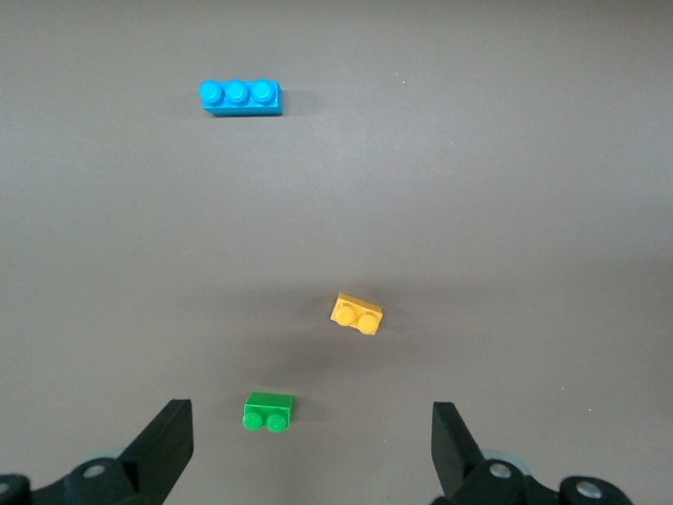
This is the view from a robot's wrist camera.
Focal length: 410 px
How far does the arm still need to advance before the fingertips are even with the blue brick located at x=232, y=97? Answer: Something like 13.4 inches.
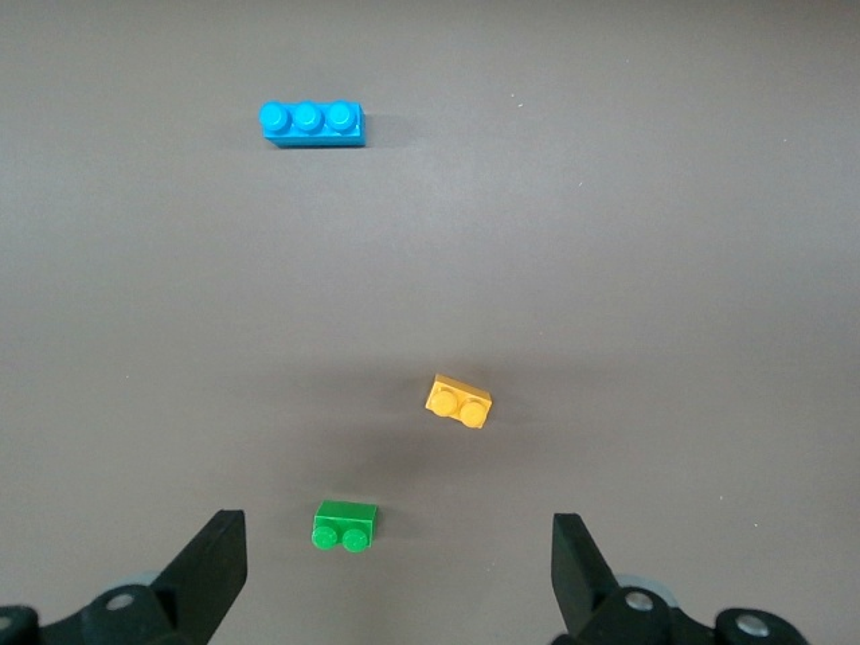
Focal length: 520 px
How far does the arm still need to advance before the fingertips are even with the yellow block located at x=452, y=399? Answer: Something like 13.9 inches.
